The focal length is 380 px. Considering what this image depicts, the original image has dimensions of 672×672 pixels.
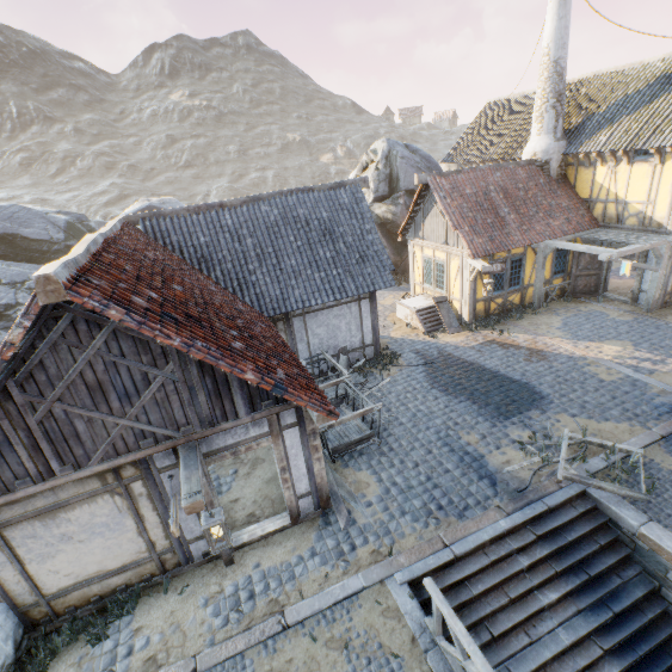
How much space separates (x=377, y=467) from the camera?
920 cm

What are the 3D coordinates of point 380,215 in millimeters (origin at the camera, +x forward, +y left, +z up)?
(21910, -2522, 6938)

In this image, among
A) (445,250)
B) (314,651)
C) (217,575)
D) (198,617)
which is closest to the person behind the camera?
(314,651)

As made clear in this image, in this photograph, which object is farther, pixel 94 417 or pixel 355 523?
pixel 355 523

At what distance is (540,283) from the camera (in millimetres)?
15893

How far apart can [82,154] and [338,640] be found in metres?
78.0

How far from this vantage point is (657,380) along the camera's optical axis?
11.0m

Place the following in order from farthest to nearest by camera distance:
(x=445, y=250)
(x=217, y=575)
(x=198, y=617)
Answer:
(x=445, y=250)
(x=217, y=575)
(x=198, y=617)

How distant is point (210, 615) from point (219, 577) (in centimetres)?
66

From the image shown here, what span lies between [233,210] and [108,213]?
139 ft

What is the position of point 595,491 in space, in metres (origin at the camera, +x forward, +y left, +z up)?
(7.93, -5.34, -3.19)

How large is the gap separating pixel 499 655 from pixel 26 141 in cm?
8994

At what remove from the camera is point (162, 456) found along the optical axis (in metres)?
6.34

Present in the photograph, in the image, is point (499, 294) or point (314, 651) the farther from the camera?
point (499, 294)

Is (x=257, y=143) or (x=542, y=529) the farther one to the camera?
(x=257, y=143)

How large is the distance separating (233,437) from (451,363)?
342 inches

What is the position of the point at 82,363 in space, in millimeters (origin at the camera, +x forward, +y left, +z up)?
(5102, 3400, -363)

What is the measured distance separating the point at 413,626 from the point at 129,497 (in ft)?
16.5

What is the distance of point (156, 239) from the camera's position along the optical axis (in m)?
10.9

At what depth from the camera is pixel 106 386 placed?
5.36 m

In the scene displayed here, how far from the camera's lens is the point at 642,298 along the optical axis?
15.2m

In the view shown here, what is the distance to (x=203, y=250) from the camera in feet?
36.6

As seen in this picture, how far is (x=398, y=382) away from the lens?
12.5 metres
